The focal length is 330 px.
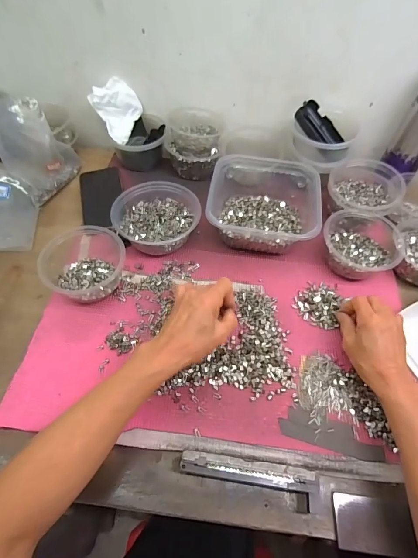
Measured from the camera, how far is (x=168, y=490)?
36.8 centimetres

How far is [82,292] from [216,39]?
0.462m

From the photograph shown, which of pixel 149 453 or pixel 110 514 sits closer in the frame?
pixel 149 453

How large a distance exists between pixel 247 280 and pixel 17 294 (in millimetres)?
351

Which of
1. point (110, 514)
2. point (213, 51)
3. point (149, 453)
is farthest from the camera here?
point (110, 514)

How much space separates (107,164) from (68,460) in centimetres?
55.5

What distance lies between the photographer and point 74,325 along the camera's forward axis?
0.463m

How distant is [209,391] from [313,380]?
13.7 centimetres

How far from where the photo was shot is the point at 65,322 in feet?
1.526

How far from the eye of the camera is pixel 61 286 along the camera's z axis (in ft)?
1.539

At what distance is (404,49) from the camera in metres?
0.509

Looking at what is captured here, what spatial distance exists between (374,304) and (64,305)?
429 millimetres

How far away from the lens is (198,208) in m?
0.520

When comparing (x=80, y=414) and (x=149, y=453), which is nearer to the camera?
(x=80, y=414)

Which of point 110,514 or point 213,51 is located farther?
point 110,514

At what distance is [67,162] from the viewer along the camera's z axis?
2.062 ft

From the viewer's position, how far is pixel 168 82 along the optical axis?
590 mm

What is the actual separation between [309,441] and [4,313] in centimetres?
44.9

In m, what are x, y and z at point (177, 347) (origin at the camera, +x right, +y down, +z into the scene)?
(-0.034, 0.074, 0.355)

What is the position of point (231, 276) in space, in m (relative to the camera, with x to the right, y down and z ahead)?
(0.036, -0.004, 0.518)

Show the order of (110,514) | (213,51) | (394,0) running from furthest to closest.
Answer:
(110,514) > (213,51) > (394,0)

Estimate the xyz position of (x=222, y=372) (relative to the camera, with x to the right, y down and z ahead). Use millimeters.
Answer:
(17, 122, 426)

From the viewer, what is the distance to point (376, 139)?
637 millimetres
